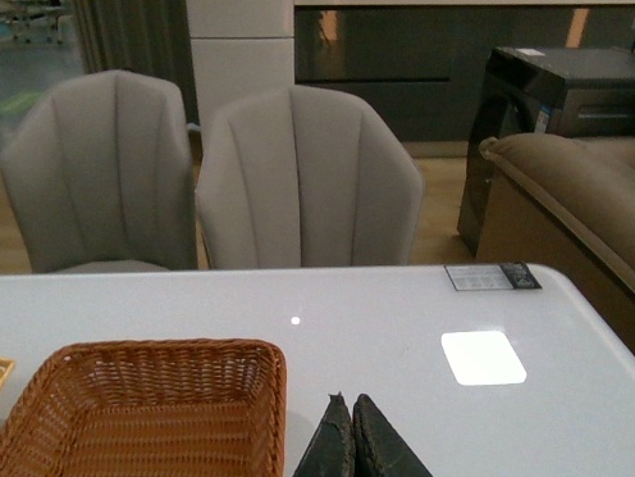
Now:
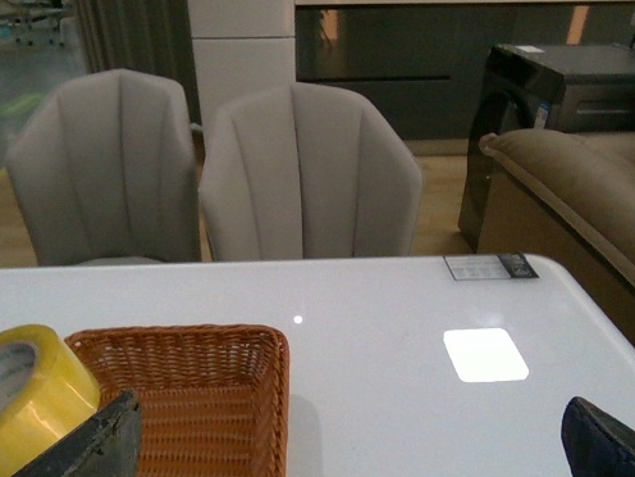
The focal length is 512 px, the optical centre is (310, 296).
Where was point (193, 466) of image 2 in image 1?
out of view
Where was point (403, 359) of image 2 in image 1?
[404, 373]
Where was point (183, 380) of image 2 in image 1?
[176, 396]
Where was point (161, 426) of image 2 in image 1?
[153, 445]
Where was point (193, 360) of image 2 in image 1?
[187, 376]
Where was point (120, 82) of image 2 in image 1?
[116, 83]
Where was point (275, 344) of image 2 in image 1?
[272, 360]
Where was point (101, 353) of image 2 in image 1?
[92, 367]
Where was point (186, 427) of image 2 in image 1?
[178, 446]
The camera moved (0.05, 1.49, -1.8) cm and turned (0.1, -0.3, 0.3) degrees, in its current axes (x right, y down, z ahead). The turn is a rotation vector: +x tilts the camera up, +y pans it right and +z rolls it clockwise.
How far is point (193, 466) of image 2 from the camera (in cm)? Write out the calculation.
Match in image 1: out of view, so can't triangulate
Depth ≈ 47.1 cm
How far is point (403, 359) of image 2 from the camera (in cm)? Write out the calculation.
Match in image 1: (404, 373)
Lens distortion: small
With the camera's turn undone = (404, 373) rotated by (-0.1, 0.3, -0.3) degrees = (407, 373)
Shift in y = 373 - 359 = 14 px
Pixels from centre = 373 - 296 = 77 px
Depth = (focal length * move down - pixels from centre * move ahead) / shift = (512 * 1.49 - 77 * (-1.8)) / 14 = (762.88 - (-138.6)) / 14 = 901.48 / 14 = 64.4 cm
